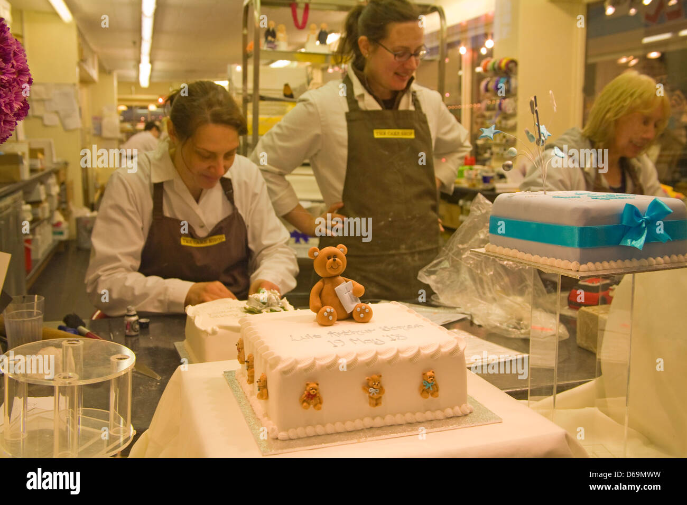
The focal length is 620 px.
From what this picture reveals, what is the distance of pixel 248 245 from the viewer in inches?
83.5

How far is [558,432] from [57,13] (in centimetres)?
838

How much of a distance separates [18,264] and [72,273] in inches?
53.0

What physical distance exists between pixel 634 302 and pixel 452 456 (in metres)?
0.75

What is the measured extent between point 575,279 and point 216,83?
1.22 meters

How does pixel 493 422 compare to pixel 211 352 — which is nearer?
pixel 493 422

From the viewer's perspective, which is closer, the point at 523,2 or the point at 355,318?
the point at 355,318

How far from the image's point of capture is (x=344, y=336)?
3.06 ft

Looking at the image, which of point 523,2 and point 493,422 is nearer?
point 493,422

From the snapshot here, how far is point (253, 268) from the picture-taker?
6.99 ft

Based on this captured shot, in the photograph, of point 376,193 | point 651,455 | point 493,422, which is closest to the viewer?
point 493,422

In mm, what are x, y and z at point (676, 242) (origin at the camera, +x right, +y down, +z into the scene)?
(627, -19, 1173)

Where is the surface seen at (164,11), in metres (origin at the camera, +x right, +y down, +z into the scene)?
(-1.96, -2.64, 6.80)

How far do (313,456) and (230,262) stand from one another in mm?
1293

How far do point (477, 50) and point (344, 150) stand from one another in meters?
4.34

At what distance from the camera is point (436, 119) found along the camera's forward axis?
98.2 inches

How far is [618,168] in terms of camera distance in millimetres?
2283

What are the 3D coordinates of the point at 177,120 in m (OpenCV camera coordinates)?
(-0.51, -0.41, 1.92)

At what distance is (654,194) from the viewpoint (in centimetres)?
236

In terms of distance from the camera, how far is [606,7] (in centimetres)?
486

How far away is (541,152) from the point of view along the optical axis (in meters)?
1.21

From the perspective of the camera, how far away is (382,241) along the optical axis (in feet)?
7.50

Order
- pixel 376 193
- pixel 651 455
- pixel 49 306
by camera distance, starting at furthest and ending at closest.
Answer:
1. pixel 49 306
2. pixel 376 193
3. pixel 651 455
